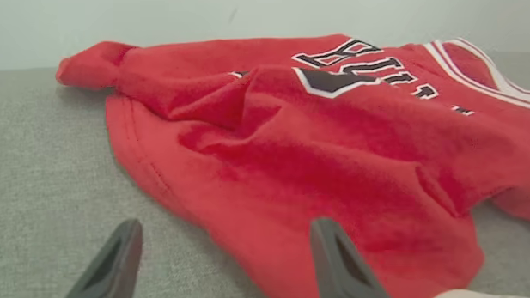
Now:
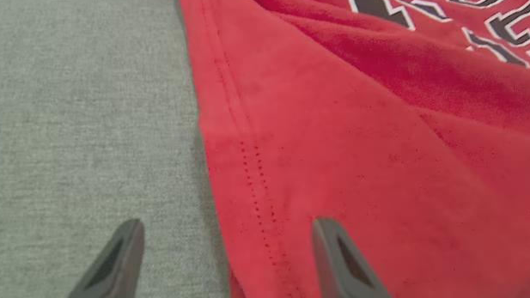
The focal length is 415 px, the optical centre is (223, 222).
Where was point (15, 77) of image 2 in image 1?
out of view
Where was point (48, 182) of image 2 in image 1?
out of view
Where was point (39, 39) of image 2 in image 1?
out of view
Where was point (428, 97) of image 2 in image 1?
hidden
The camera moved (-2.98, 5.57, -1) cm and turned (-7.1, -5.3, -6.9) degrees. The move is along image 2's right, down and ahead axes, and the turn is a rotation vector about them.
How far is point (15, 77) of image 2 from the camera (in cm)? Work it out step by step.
Match in image 1: out of view, so can't triangulate
Estimated depth: about 18.2 cm
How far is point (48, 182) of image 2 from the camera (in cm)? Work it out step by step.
Match in image 1: out of view, so can't triangulate
Estimated depth: about 14.8 cm
